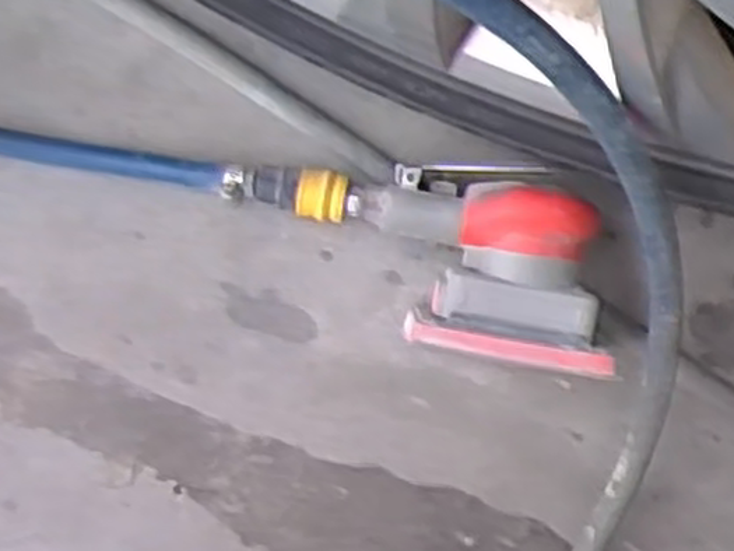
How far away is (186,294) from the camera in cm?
53.3

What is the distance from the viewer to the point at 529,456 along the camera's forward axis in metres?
0.561

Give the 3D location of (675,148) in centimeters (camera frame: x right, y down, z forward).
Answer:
(12.0, -4.9, 40.4)

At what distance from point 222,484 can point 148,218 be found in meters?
0.140

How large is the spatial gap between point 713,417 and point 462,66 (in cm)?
24.9

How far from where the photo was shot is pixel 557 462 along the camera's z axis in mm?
562

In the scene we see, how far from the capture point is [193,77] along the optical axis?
0.546 metres

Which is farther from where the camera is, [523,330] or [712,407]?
[712,407]

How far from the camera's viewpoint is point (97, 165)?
517mm

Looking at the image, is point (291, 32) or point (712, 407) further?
point (712, 407)

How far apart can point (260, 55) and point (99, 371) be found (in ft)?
0.603

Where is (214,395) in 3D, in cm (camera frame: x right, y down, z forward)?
(-7.9, 6.2, 54.2)

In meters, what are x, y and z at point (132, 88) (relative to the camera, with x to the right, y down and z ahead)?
(-0.120, -0.095, 0.536)

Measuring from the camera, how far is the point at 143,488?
0.534 m

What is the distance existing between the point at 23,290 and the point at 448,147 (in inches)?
9.22

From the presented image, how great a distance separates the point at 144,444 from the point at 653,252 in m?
0.272

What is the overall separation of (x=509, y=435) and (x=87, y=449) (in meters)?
0.220

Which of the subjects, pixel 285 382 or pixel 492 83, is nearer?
pixel 492 83

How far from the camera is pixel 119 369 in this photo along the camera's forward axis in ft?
1.758

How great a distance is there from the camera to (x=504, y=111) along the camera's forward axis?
472mm

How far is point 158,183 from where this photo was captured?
0.525 m
